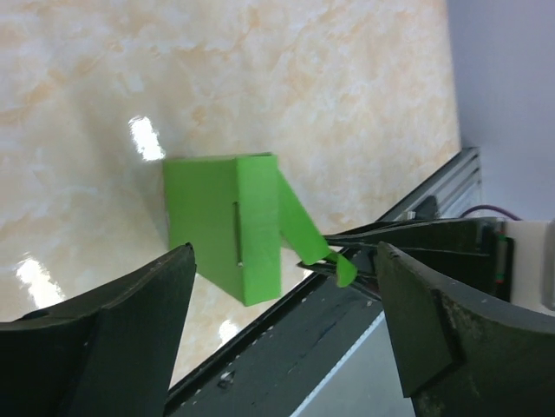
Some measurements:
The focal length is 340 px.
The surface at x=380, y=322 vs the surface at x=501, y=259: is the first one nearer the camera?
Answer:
no
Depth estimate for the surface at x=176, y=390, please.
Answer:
30.2 centimetres or so.
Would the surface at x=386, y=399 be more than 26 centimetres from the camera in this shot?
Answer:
yes
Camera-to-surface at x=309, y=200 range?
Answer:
It's roughly 39.0 centimetres from the lens.
